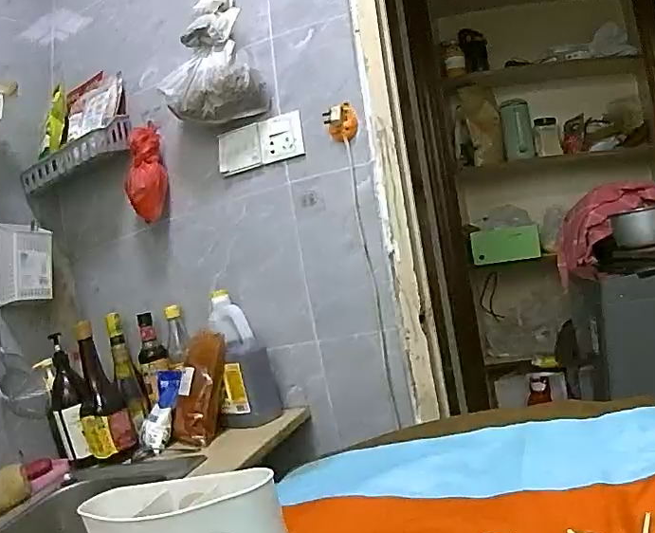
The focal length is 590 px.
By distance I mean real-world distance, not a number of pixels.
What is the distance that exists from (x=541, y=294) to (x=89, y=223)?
159.8 cm

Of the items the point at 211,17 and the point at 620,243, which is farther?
the point at 620,243

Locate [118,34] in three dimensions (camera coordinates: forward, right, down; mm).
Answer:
(1209, -499, -547)

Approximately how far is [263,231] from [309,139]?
188 millimetres

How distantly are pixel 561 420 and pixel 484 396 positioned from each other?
5.310ft

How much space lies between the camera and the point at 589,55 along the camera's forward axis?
2.012 metres

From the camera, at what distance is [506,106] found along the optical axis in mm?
2192

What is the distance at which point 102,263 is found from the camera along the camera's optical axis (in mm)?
1240

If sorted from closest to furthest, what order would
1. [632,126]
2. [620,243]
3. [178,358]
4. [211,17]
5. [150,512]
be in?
[150,512] < [211,17] < [178,358] < [620,243] < [632,126]

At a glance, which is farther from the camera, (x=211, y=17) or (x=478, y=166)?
(x=478, y=166)

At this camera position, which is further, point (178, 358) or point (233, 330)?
point (178, 358)

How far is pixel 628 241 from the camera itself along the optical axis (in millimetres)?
1506

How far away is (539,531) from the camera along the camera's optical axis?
1.446ft

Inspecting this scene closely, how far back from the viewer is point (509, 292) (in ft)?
7.064

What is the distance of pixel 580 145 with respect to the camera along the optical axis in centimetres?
209.6

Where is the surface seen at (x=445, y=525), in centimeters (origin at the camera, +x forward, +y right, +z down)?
(48.9, 10.4, 23.7)

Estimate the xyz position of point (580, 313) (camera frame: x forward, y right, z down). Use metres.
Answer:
(1.525, 0.703, 0.116)

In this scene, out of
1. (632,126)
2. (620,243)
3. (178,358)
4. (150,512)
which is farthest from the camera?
(632,126)

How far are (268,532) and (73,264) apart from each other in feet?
3.515

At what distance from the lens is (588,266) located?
5.633 ft

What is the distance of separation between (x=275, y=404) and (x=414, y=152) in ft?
1.766

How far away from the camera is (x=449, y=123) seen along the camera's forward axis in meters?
2.223

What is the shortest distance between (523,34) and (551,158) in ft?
1.889
